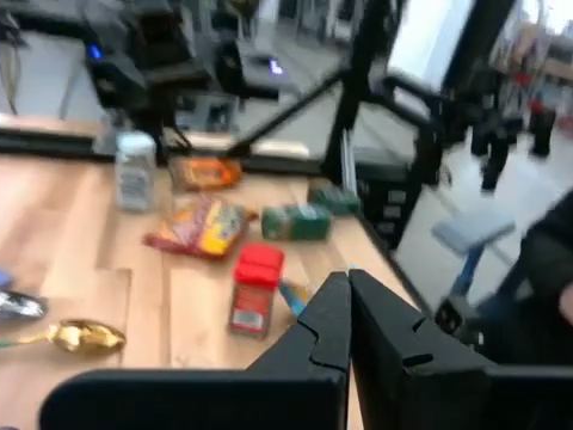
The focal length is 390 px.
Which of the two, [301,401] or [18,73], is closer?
[301,401]

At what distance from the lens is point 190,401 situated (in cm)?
3.6

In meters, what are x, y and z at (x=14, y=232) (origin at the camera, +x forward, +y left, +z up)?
(0.495, 0.335, -0.021)

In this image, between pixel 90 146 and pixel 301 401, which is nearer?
pixel 301 401

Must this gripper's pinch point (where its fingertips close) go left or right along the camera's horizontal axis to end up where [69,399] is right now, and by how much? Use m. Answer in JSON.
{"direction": "left", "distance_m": 0.037}

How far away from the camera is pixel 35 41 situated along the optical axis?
1.042m

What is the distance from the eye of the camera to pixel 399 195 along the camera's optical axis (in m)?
0.864

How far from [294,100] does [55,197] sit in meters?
0.422

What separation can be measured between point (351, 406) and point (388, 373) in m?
0.345

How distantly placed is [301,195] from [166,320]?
0.377m

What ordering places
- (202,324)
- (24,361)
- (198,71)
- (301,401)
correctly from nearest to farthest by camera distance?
(301,401)
(24,361)
(202,324)
(198,71)

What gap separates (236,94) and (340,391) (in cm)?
119.3

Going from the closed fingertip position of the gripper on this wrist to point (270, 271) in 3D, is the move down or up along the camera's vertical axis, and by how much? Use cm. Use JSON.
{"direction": "down", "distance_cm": 3.7}

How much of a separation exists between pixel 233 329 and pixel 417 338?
0.375 meters

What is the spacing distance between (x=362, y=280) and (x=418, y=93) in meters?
0.810

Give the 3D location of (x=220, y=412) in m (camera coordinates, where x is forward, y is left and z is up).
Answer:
(0.036, 0.006, -0.019)

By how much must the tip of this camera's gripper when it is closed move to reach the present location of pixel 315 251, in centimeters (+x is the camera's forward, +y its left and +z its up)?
(47.5, -2.8, -3.5)

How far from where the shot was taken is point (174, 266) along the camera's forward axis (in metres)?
0.497

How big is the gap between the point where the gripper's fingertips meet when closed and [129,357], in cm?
33.3

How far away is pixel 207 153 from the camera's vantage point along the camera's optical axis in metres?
0.758

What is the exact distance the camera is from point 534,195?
244.6cm

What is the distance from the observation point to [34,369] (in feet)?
1.141

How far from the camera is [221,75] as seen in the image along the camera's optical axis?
1.707ft

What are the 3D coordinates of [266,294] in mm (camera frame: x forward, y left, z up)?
(389, 19, -80)

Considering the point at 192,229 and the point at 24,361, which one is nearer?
the point at 24,361

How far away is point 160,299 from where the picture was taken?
0.444 m

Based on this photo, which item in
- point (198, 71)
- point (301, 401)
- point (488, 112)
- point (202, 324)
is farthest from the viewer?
point (488, 112)
